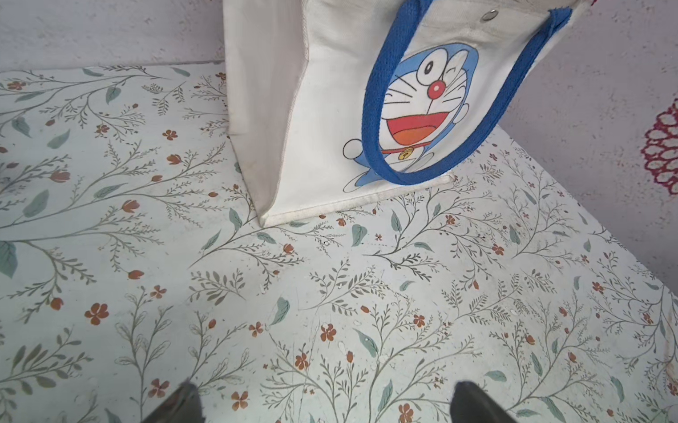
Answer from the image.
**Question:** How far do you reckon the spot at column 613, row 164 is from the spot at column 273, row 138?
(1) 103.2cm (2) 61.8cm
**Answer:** 2

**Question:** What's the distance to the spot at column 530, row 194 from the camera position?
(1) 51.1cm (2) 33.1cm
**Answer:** 1

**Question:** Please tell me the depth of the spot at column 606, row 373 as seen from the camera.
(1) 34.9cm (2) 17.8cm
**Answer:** 1

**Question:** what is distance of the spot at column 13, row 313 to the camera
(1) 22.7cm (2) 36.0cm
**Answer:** 1

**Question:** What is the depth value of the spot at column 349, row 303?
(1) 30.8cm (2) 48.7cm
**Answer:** 1

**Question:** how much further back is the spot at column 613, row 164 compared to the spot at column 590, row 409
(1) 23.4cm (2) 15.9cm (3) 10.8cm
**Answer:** 1

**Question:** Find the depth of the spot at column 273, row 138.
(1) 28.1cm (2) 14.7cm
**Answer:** 1

